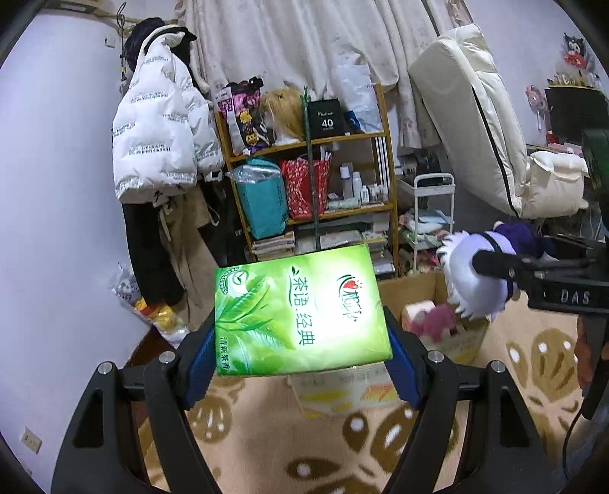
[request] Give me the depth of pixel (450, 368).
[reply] Roughly 6.2 cm.
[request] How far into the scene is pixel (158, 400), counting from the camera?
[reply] Roughly 5.0 cm.
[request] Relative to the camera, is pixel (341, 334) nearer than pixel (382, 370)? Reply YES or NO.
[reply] YES.
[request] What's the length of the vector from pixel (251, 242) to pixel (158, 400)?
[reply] Roughly 100.5 cm.
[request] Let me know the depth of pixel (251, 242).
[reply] Roughly 103.6 cm.
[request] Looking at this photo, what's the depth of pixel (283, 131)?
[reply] Roughly 92.6 cm.
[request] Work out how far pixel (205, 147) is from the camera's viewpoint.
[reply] Roughly 76.1 cm.
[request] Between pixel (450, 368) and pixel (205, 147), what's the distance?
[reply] Roughly 90.8 cm.
